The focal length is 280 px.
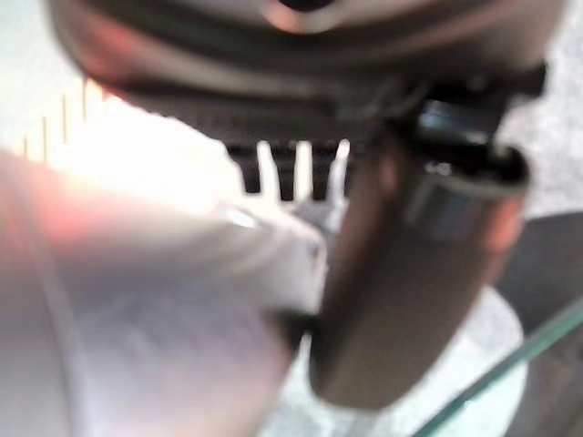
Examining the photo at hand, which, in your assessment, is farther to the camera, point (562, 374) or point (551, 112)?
point (551, 112)

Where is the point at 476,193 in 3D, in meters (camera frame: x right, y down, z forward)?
(0.029, -0.006, 0.046)

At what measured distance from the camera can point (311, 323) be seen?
0.345 ft

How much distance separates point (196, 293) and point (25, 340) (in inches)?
1.35

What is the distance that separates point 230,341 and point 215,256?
0.101 feet

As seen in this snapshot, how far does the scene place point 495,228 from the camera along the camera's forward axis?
0.05 m

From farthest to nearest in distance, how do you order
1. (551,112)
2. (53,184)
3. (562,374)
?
1. (551,112)
2. (562,374)
3. (53,184)

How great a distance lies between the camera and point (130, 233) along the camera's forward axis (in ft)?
0.24

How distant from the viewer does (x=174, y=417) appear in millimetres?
69

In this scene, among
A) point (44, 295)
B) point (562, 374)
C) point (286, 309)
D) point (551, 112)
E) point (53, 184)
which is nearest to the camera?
point (44, 295)

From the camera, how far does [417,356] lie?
0.07m

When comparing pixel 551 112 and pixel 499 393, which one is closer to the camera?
pixel 499 393

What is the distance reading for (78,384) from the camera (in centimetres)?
5.8

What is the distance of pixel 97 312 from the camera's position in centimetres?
6.5

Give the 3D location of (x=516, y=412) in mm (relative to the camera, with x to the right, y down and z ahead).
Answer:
(157, 136, 202)

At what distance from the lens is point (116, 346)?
2.55 inches

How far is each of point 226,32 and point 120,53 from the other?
0.063ft

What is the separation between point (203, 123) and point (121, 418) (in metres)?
0.07

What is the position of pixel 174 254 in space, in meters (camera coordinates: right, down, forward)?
(-0.038, 0.007, 0.079)

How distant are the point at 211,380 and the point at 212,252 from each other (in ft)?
0.13

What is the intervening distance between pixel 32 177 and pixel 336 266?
9.0 cm

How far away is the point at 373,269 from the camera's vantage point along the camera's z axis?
0.06 m

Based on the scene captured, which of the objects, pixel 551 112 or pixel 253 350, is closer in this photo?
pixel 253 350
